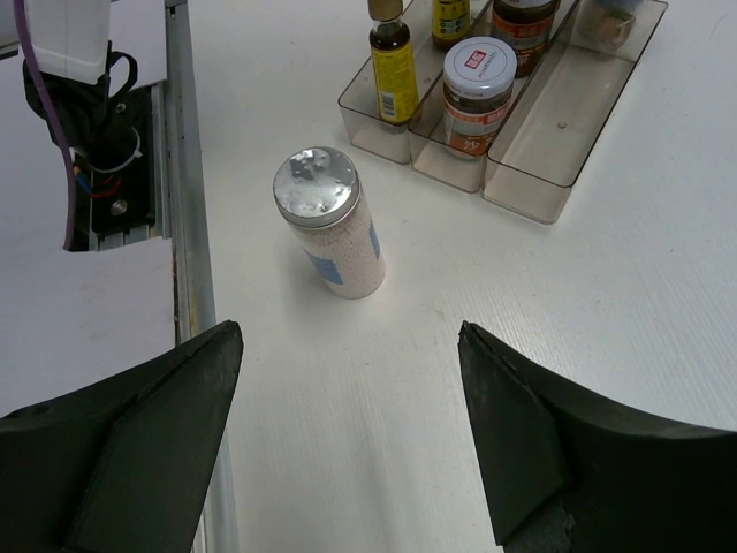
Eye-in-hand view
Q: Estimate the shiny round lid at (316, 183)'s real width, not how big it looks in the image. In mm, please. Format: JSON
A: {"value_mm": 56}
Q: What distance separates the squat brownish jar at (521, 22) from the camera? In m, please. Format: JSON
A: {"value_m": 0.430}
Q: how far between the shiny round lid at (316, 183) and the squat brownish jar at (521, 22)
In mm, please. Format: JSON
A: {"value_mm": 291}
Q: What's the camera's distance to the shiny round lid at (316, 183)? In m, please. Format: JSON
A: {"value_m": 0.298}
